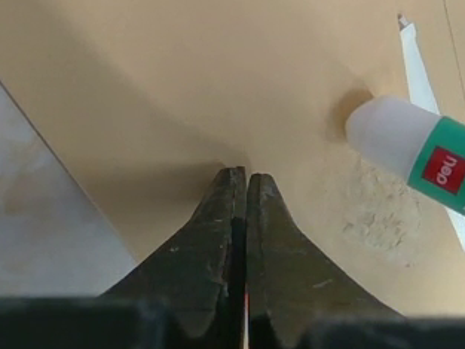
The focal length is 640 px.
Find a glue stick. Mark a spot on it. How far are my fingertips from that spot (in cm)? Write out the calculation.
Where the fingertips would meet: pixel (242, 190), depth ≈ 14.9 cm
Glue stick: pixel (443, 158), depth ≈ 14.9 cm
Forward = object depth − fingertip depth = 14.9 − 14.9 = 0.0 cm
Right of the fingertips ≈ 4.7 cm
Down from the fingertips ≈ -0.7 cm
Total distance = √(forward² + right² + down²) = √(0.0² + 4.7² + (-0.7)²) = 4.8 cm
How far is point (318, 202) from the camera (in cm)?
17.3
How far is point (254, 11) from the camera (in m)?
0.140
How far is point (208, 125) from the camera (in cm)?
14.2
